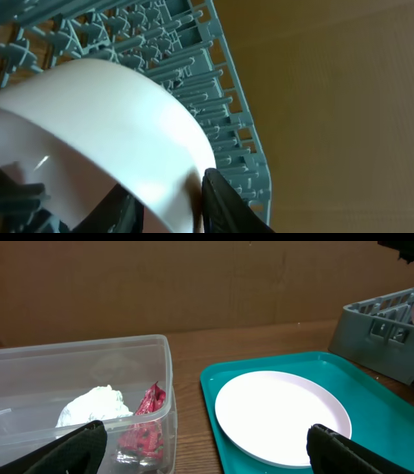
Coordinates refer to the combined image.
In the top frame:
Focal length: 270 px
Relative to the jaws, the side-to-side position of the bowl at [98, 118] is 2.1 cm to the left.
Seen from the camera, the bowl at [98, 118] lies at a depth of 7.8 cm.
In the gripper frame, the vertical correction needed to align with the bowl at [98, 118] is 2.9 cm up.
